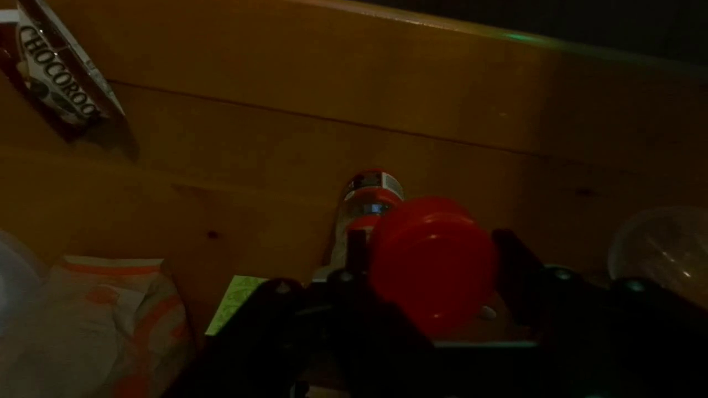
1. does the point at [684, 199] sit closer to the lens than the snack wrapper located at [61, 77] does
No
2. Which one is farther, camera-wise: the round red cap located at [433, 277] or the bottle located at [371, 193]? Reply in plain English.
In this photo, of the round red cap located at [433, 277] and the bottle located at [371, 193], the more distant one is the bottle.
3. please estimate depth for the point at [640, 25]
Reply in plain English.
The picture puts the point at [640, 25] at a depth of 309 mm.
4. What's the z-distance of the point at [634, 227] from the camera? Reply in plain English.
In this image, the depth of the point at [634, 227] is roughly 352 mm.
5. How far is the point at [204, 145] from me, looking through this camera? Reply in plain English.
The camera depth at the point at [204, 145] is 337 mm.
